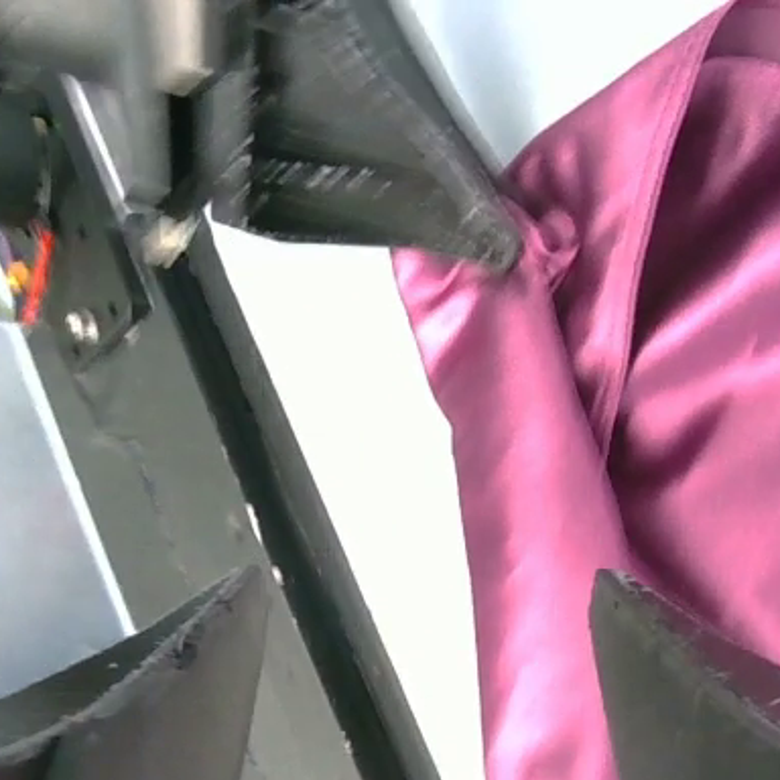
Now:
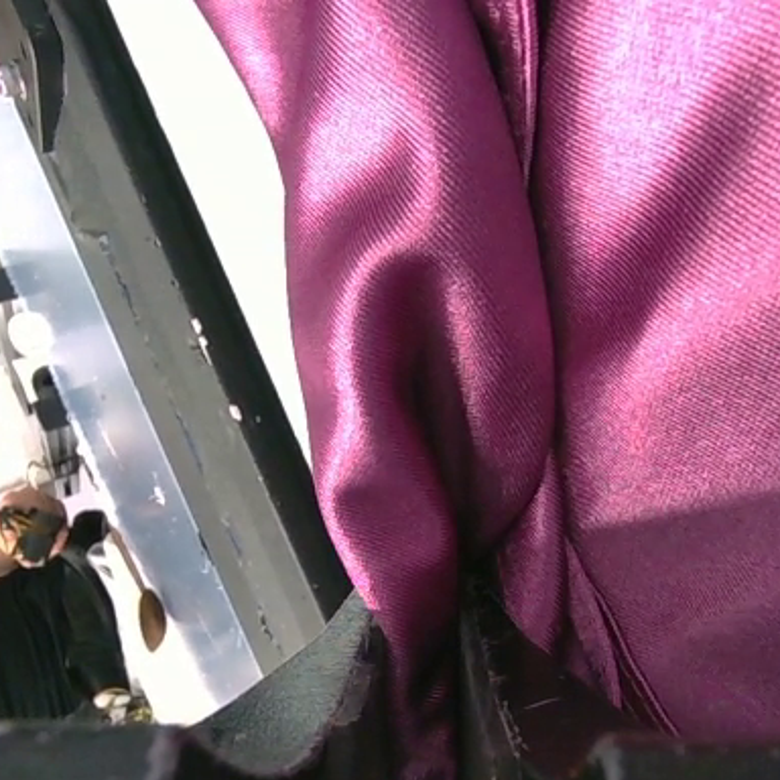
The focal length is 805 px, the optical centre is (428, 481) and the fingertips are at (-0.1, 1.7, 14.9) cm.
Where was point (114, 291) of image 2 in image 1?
[128, 481]
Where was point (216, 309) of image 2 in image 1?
[266, 509]
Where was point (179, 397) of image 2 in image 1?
[190, 568]
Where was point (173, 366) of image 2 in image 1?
[191, 544]
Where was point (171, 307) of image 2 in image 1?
[214, 501]
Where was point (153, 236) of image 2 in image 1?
[218, 448]
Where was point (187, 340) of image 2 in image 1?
[231, 523]
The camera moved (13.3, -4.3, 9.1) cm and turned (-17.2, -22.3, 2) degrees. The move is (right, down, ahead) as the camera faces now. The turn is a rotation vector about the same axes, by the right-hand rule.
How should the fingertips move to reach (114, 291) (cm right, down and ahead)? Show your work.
Match in image 1: (128, 481)
Lens distortion: small
With the camera's turn undone = (128, 481) rotated by (17.2, 22.3, -2) degrees = (447, 242)
Shift in x = 447 − 114 = 333 px
Pixels from centre = 447 − 428 = 19 px
Depth = (focal length × move right − pixels from centre × move ahead) ÷ shift = (805 × 13.3 − 19 × 9.1) ÷ 333 = (10706.5 − 172.9) ÷ 333 = 10533.6 ÷ 333 = 31.6 cm
Right of the camera = (x − centre x) × depth ÷ focal length = (114 − 428) × 31.6 ÷ 805 = -12.3 cm
Down from the camera = (y − centre y) × depth ÷ focal length = (291 − 481) × 31.6 ÷ 805 = -7.5 cm
Offset = (right, down, depth) − fingertips = (-12.3, -7.5, 31.6) − (-0.1, 1.7, 14.9) = (-12.2, -9.2, 16.7) cm
If I closed now, would that point be between the fingertips? no
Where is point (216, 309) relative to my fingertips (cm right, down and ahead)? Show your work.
Match in image 1: (266, 509)
Lens distortion: small
With the camera's turn undone = (266, 509) rotated by (17.2, 22.3, -2) degrees = (582, 259)
Shift in x = 582 − 216 = 366 px
Pixels from centre = 582 − 428 = 154 px
Depth = (focal length × move right − pixels from centre × move ahead) ÷ shift = (805 × 13.3 − 154 × 9.1) ÷ 366 = (10706.5 − 1401.4) ÷ 366 = 9305.1 ÷ 366 = 25.4 cm
Right of the camera = (x − centre x) × depth ÷ focal length = (216 − 428) × 25.4 ÷ 805 = -6.7 cm
Down from the camera = (y − centre y) × depth ÷ focal length = (309 − 481) × 25.4 ÷ 805 = -5.4 cm
Offset = (right, down, depth) − fingertips = (-6.7, -5.4, 25.4) − (-0.1, 1.7, 14.9) = (-6.6, -7.1, 10.5) cm
If I closed now, would that point be between the fingertips? no
